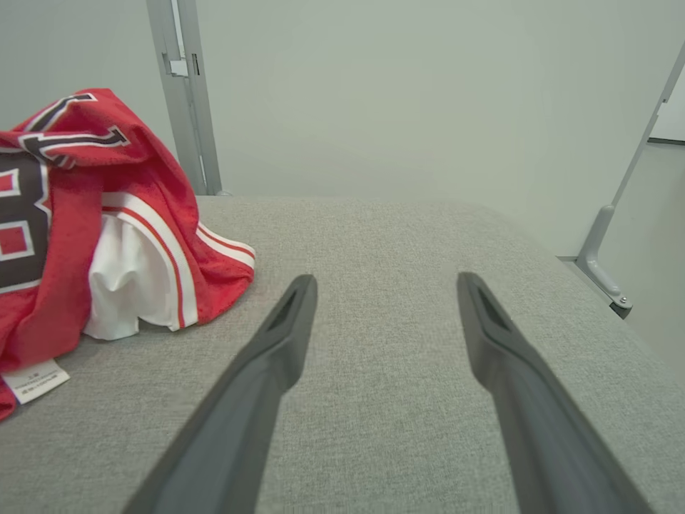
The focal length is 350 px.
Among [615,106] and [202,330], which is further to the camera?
[615,106]

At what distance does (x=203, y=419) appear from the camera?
64mm

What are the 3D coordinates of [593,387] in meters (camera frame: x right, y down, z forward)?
(0.178, 0.093, 0.232)

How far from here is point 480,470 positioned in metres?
0.186

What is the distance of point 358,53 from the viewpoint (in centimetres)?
64.6

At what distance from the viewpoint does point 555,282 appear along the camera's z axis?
1.117 feet

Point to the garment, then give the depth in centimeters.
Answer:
[38, 236], 20.2 centimeters

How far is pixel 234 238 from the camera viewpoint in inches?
14.19

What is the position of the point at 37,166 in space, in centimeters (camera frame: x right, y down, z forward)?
(-16.8, -5.0, 20.0)

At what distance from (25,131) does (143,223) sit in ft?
0.248

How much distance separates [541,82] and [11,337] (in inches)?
34.15

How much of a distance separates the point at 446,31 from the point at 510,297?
562 millimetres

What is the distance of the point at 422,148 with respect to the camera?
2.461ft

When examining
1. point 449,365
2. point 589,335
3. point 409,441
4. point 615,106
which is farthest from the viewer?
point 615,106

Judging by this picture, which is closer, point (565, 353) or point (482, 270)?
point (565, 353)

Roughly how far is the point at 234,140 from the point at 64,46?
30.5 cm

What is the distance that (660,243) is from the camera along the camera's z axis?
1352 millimetres

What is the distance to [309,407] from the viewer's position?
0.211 m
